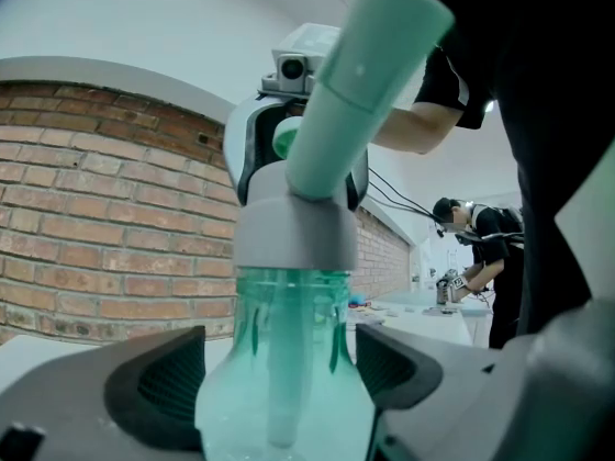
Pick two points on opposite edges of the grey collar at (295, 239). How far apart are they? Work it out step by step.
Real span ≈ 3.1 cm
Edges: (295, 197), (295, 269)
Span in the image = 269 - 197 = 72 px
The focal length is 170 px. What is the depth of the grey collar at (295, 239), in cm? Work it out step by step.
Distance = focal length × real span / span in the image = 170 × 3.1 / 72 = 7.3 cm
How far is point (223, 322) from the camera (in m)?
0.46
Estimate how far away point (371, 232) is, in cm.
127.4
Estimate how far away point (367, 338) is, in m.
0.07
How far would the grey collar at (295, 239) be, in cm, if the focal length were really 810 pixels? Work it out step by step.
Distance = focal length × real span / span in the image = 810 × 3.1 / 72 = 34.9 cm
